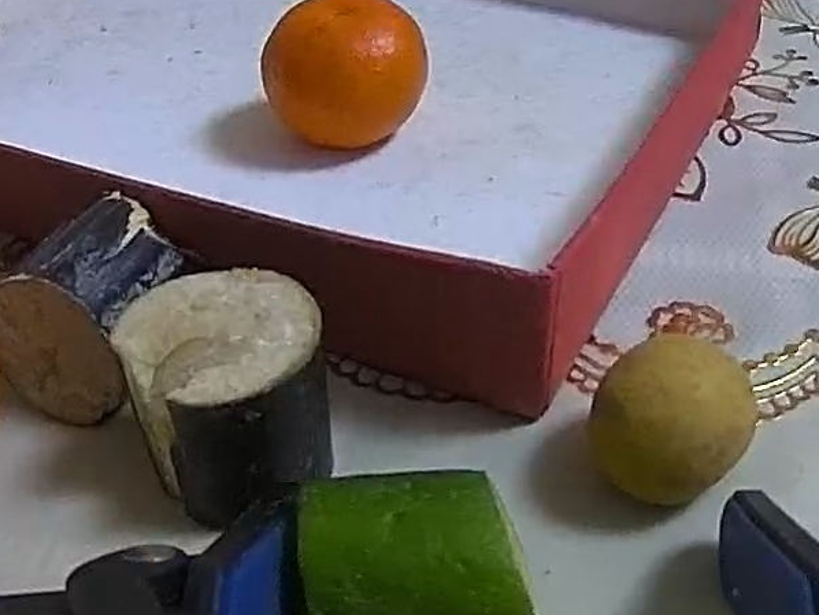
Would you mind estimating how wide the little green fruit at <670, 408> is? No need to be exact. About 3 centimetres.
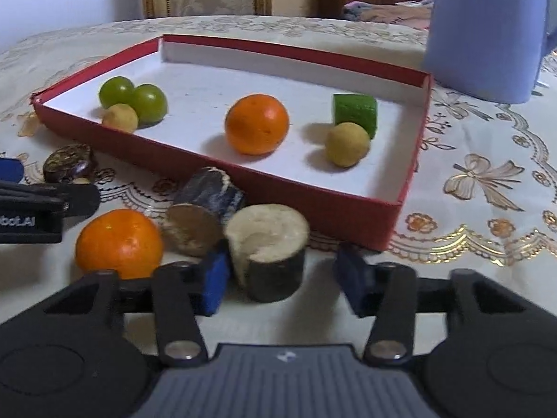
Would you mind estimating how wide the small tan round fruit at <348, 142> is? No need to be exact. About 3 centimetres.
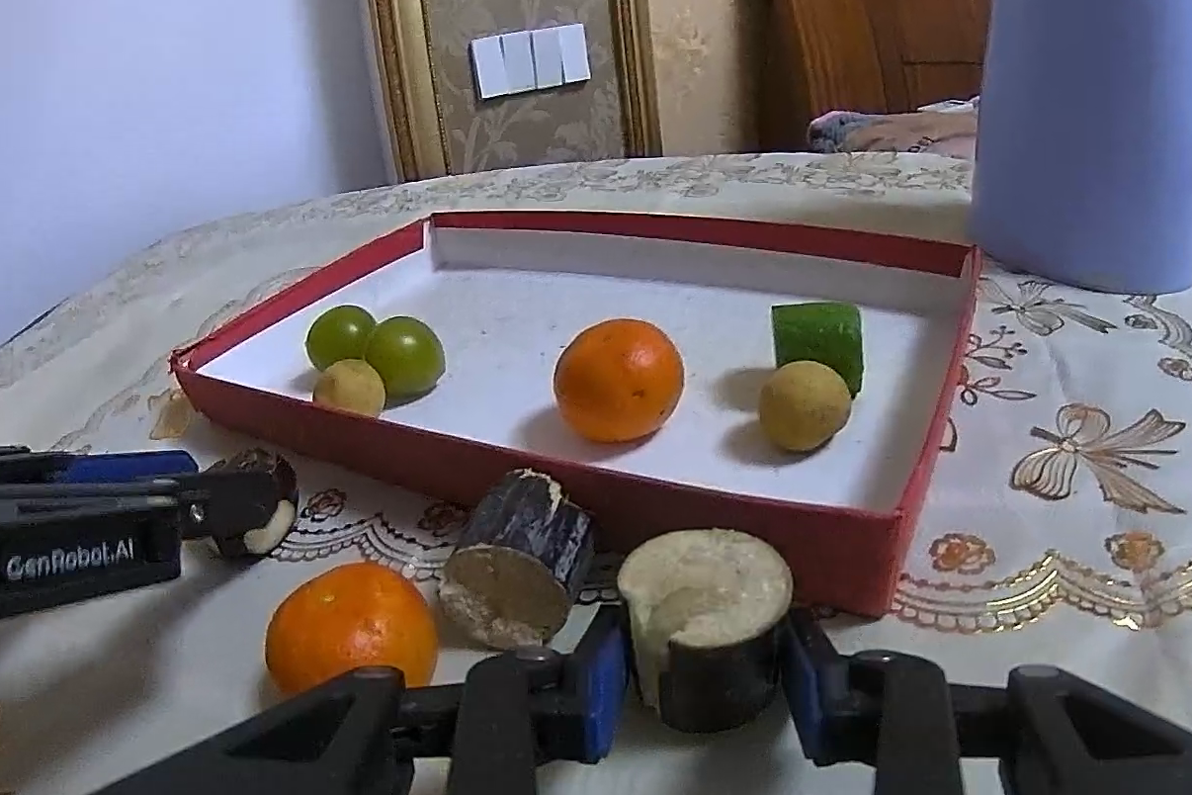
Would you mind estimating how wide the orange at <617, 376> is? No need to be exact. About 4 centimetres.
